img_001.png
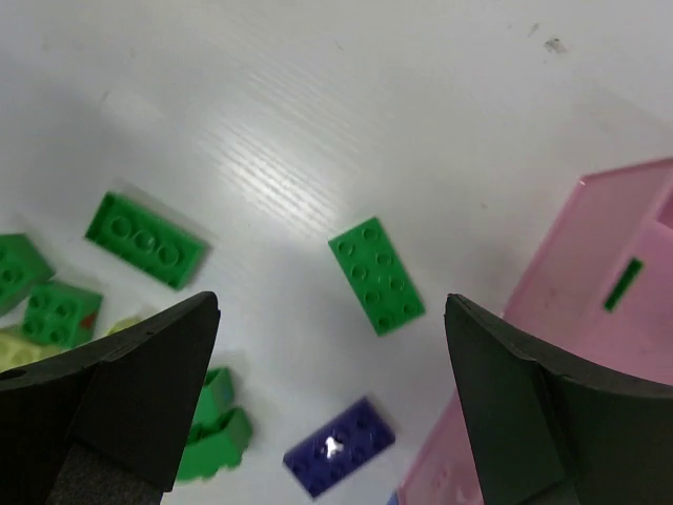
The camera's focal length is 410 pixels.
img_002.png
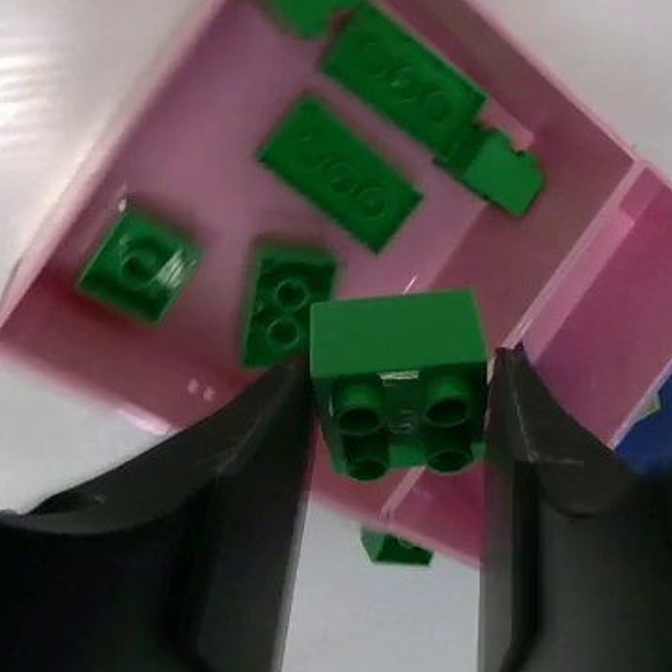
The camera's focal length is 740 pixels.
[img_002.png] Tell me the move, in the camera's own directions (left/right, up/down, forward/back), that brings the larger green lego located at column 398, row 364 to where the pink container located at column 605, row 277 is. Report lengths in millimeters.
right by 98mm, then up by 19mm, then forward by 219mm
